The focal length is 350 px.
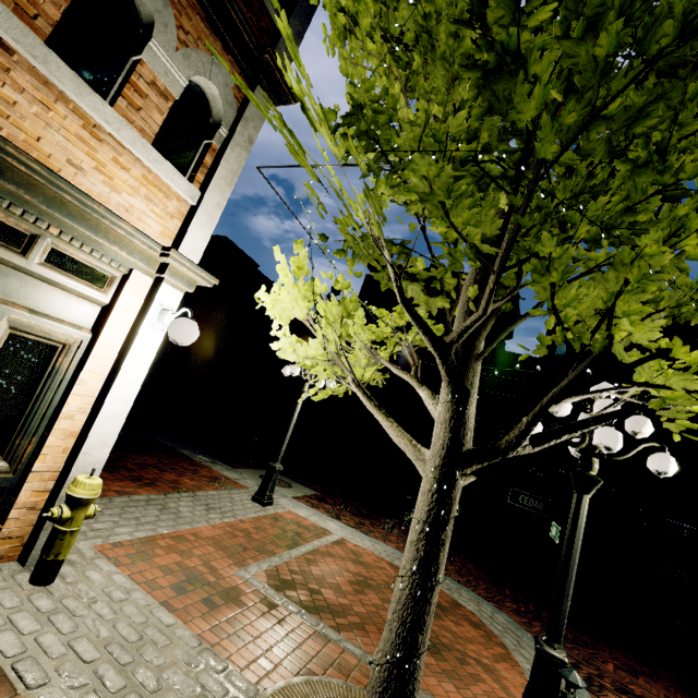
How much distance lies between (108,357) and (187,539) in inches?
117

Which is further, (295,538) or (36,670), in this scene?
(295,538)

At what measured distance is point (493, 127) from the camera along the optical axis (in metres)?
2.21

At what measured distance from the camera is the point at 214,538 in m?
5.35

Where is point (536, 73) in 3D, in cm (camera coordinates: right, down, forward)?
(63, -93, 118)

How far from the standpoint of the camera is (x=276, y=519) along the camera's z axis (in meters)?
7.11

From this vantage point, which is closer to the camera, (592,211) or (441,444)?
(592,211)

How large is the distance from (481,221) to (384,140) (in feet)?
3.66

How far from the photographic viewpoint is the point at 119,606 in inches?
128

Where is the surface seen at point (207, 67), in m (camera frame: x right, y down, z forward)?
(-1.60, -3.20, 3.96)

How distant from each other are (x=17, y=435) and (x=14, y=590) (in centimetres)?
133

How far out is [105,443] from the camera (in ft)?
12.2

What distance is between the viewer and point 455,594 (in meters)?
6.69

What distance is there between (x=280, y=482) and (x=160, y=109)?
972 cm

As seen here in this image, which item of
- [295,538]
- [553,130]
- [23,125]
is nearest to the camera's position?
[553,130]

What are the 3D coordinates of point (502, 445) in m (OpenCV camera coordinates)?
(1.09, 0.69, 2.48)

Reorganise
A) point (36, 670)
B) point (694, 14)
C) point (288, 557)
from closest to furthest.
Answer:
point (694, 14), point (36, 670), point (288, 557)

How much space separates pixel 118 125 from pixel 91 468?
11.2 feet

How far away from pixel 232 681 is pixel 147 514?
3204 millimetres

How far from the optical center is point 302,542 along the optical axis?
20.9 feet

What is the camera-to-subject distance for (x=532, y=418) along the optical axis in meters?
2.22

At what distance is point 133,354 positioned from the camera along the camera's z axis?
12.4 ft

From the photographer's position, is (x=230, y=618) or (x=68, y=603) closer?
(x=68, y=603)
